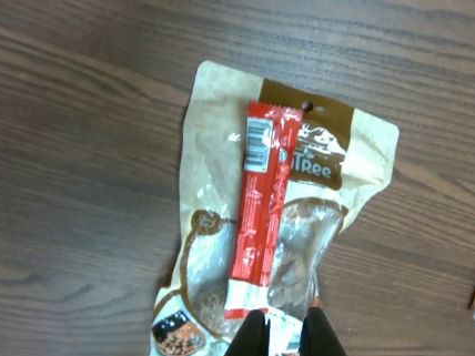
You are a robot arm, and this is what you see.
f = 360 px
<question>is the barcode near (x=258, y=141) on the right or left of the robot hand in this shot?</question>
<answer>left</answer>
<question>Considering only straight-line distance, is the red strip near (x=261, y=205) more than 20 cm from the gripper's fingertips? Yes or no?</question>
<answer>no</answer>
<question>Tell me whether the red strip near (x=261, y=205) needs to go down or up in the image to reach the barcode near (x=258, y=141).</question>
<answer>up</answer>
